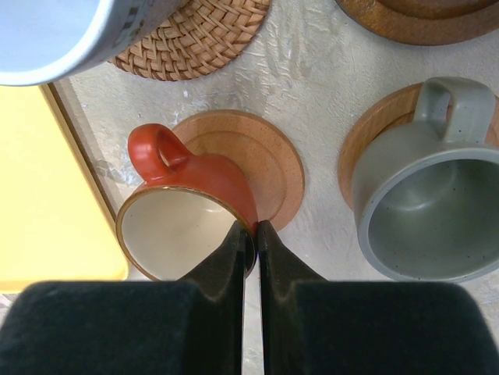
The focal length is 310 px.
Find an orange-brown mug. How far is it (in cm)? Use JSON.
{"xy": [181, 214], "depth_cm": 16.8}
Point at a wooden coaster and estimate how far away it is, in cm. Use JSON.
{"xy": [235, 134], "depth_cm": 16.7}
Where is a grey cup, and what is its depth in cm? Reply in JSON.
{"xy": [425, 183], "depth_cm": 16.1}
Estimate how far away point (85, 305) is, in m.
0.033
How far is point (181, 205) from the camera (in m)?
0.167
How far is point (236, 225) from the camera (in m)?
0.131
